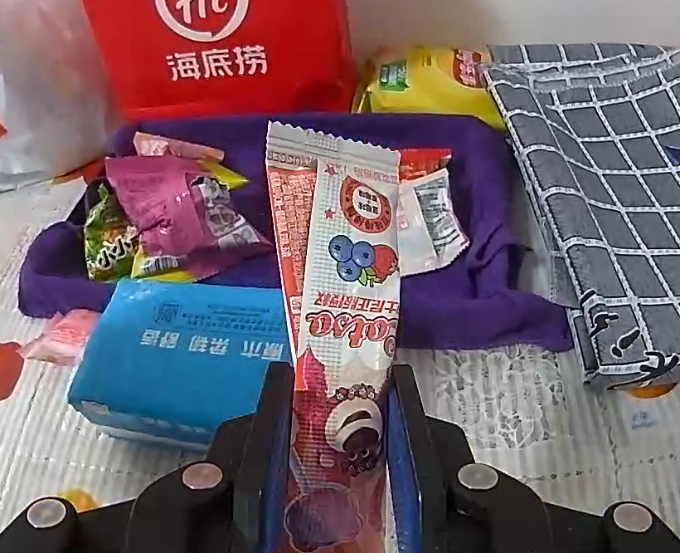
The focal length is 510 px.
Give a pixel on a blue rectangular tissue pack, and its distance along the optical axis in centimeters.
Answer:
(181, 357), 24.7 centimeters

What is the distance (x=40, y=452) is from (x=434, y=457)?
29.4cm

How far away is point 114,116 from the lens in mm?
479

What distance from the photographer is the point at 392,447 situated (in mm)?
101

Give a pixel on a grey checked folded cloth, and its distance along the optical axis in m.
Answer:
(678, 207), 0.332 m

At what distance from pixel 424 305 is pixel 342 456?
0.616 feet

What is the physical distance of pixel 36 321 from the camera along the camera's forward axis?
1.139 feet

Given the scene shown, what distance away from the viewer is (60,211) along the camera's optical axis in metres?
0.436

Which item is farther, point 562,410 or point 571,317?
point 571,317

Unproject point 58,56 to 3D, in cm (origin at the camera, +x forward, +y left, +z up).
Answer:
(41.0, 27.6, 21.0)

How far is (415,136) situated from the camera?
417mm

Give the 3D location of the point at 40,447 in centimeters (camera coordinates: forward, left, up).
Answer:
(27.7, 19.3, -11.3)

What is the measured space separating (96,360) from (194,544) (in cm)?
21.4

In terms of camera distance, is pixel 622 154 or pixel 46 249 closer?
pixel 46 249

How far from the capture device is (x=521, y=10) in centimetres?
46.3

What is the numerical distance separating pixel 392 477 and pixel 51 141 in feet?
1.594

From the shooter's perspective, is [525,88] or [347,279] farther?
[525,88]

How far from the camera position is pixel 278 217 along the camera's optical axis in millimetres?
109

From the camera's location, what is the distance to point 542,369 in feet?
0.944
